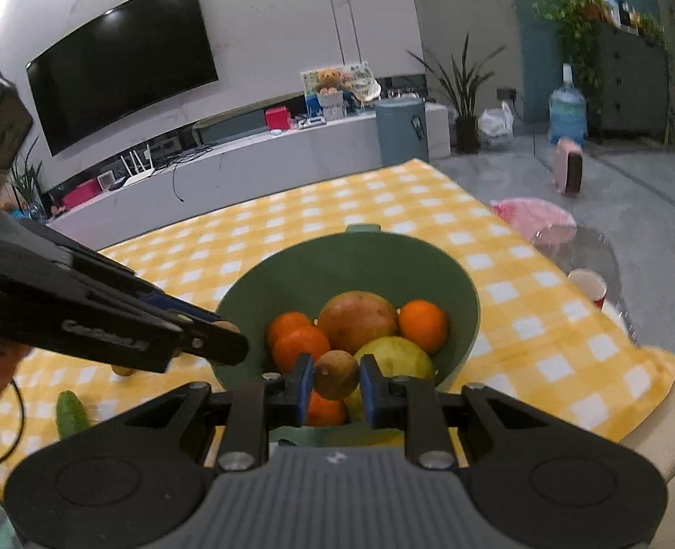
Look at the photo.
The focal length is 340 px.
Work out how far the point at (185,296) is from the camera's viewpoint. (in feet) Reply in plain English. From the viewpoint of this photo, the point at (185,296) is 1.4 ft away.
When you look at this picture and think about how far things are from the camera, which would you say is nearer, the yellow checked cloth located at (297,212) or the point at (205,22)? Reply in plain English. Between the yellow checked cloth located at (297,212) and the point at (205,22), the lens is nearest to the yellow checked cloth located at (297,212).
Length of the straight line joining the yellow checked cloth located at (297,212) and the point at (471,42) in feet? Reply in plain English. The distance of the yellow checked cloth located at (297,212) from the point at (471,42) is about 6.6 ft.
Is the point at (225,69) nearer than 7 ft to the camera or not? (Y/N) Y
distance camera the point at (295,128)
(in feet) Reply in plain English. From the look of it, the point at (295,128) is 5.8 ft from the camera.
